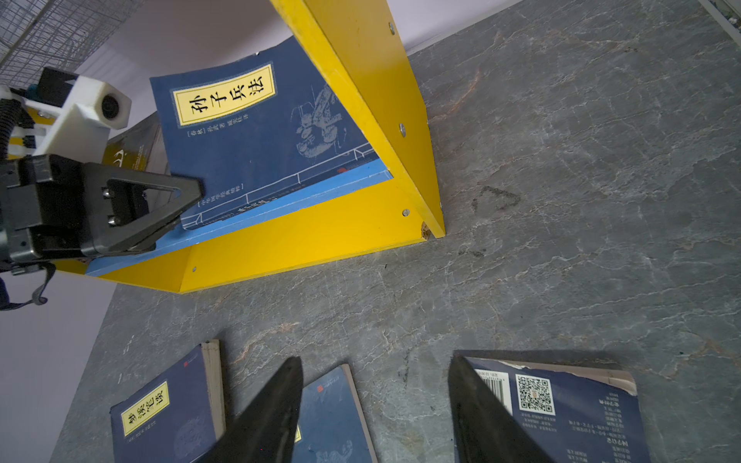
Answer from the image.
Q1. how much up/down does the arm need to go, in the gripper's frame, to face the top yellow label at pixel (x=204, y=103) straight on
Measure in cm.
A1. up by 7.2 cm

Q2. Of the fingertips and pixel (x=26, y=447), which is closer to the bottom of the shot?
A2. pixel (x=26, y=447)

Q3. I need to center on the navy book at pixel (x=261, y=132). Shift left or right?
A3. left

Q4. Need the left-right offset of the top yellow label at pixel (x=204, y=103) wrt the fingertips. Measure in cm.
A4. left by 14.9 cm

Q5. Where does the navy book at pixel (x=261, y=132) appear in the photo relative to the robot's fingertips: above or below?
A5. above

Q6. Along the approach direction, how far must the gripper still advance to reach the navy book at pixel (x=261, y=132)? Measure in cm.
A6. 17.6 cm

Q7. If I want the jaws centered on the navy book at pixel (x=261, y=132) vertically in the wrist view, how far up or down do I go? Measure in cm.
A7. up by 5.2 cm

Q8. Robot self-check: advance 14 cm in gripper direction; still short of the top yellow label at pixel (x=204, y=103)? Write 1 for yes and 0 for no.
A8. 1

